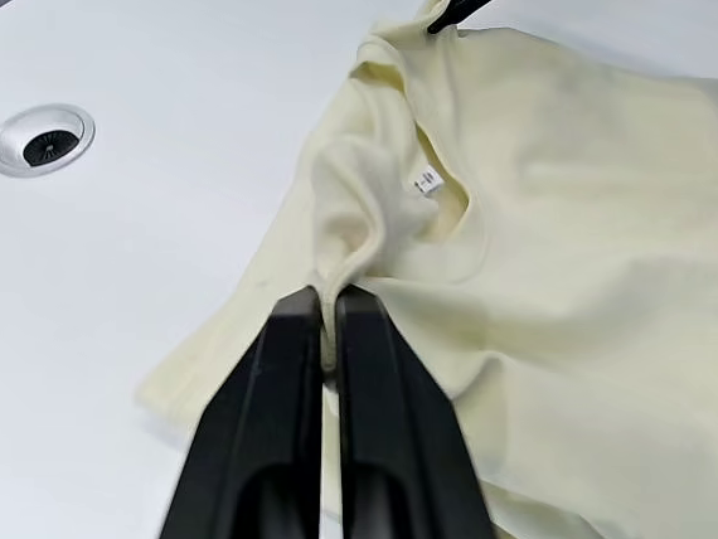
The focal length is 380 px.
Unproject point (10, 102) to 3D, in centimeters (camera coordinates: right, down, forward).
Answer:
(-23.4, -11.2, 26.0)

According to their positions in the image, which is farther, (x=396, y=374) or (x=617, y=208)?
(x=617, y=208)

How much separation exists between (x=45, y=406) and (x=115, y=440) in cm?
3.7

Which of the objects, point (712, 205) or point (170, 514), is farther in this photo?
point (712, 205)

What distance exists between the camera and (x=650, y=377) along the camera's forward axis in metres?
0.162

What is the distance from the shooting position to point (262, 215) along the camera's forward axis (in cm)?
22.2

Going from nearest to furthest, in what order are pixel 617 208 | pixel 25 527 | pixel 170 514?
pixel 170 514 < pixel 25 527 < pixel 617 208

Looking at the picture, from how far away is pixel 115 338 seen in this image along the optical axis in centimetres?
18.3

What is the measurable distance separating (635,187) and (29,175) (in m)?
0.351

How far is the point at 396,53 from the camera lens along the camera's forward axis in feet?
0.780

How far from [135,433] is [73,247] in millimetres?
110

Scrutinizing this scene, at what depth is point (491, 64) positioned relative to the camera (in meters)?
0.254

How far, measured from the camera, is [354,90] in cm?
23.4

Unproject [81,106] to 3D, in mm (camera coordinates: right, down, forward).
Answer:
(-185, -108, 260)

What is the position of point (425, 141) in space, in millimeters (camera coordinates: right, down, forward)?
(38, -73, 222)

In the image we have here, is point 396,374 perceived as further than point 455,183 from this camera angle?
No

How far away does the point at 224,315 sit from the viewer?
180 mm

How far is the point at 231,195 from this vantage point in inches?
9.00

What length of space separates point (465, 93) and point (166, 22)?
0.794 ft

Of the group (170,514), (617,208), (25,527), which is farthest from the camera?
(617,208)

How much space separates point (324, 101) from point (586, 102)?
0.171 metres

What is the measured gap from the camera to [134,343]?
0.182 m

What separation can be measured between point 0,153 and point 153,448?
0.214 m
